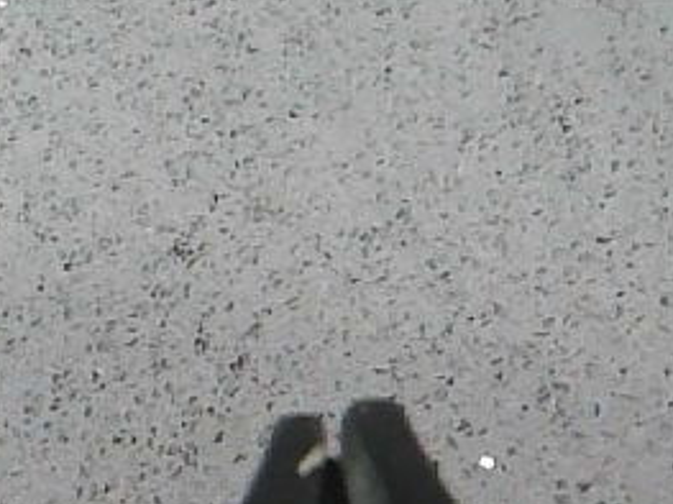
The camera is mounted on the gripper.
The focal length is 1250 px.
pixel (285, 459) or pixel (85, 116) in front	Pixel (285, 459)
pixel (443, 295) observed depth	29.4 cm
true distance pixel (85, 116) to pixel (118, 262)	4.9 cm
